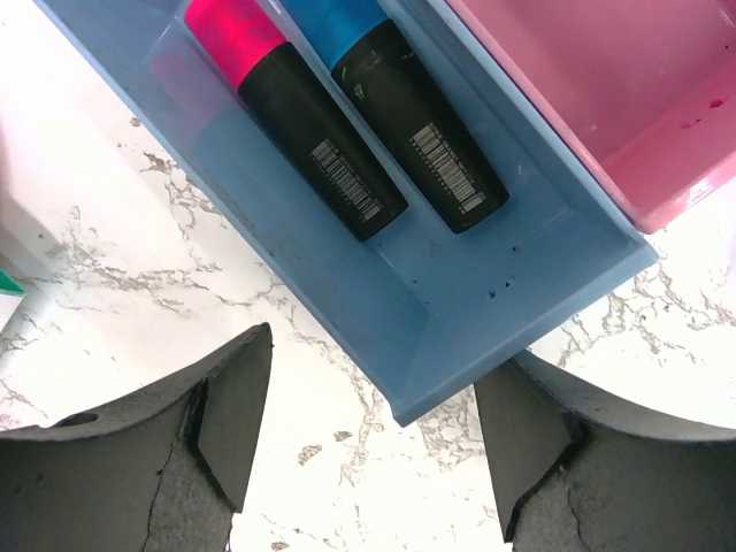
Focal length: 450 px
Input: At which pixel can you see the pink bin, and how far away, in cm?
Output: x=621, y=93, 15.4 cm
